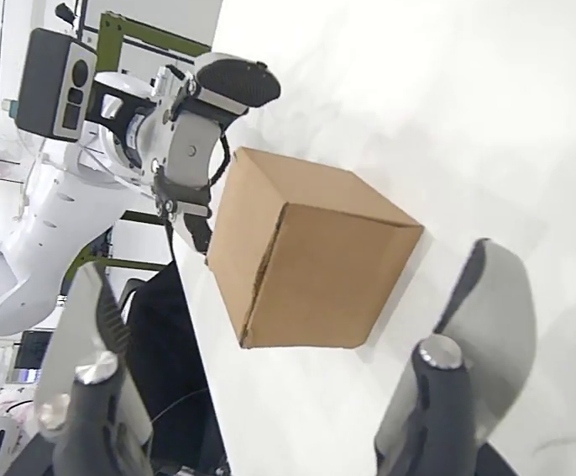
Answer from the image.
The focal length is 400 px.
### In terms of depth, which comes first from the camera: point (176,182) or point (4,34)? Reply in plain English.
Point (176,182) is closer.

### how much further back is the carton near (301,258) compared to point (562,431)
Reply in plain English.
6.2 centimetres.

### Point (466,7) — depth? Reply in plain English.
The depth is 19.2 centimetres.

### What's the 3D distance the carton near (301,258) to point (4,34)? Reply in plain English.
My estimate is 625.3 centimetres.

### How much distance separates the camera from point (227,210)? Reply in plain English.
I'd say 24.2 centimetres.

